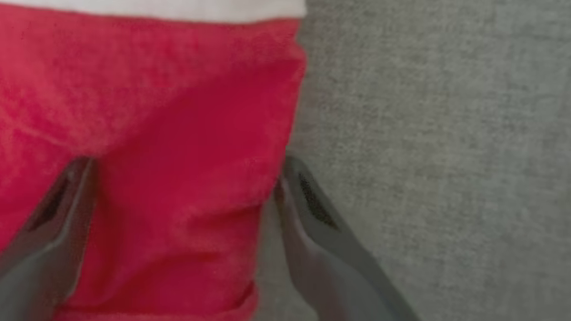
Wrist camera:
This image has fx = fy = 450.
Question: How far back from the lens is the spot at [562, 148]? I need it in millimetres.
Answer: Its depth is about 95 millimetres.

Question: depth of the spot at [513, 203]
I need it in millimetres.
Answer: 97 millimetres or so.

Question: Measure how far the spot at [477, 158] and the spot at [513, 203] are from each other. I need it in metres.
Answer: Straight line: 0.011 metres.

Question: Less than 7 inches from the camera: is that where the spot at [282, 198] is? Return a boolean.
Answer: True

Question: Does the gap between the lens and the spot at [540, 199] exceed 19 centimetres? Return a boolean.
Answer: False

